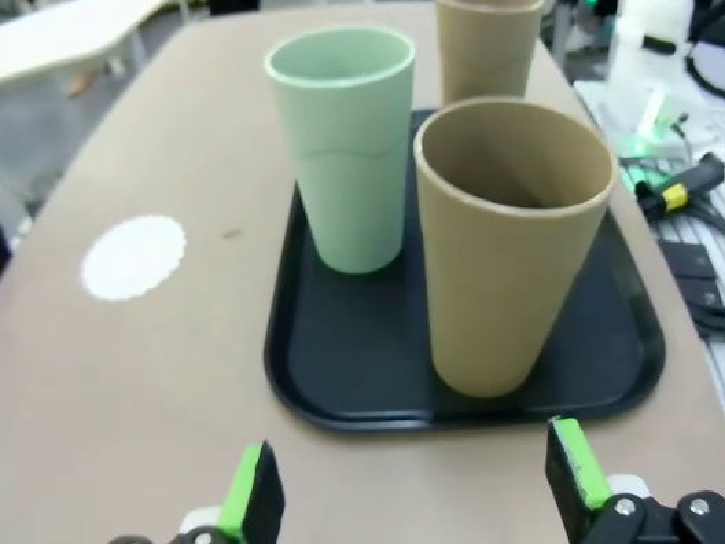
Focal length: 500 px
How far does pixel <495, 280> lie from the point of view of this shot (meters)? 0.199 meters
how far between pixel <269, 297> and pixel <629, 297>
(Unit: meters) 0.263 meters
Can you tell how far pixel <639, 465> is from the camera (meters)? 0.250 meters
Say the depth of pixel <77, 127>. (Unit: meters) 2.439 meters
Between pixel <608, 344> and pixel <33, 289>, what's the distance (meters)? 0.472 meters
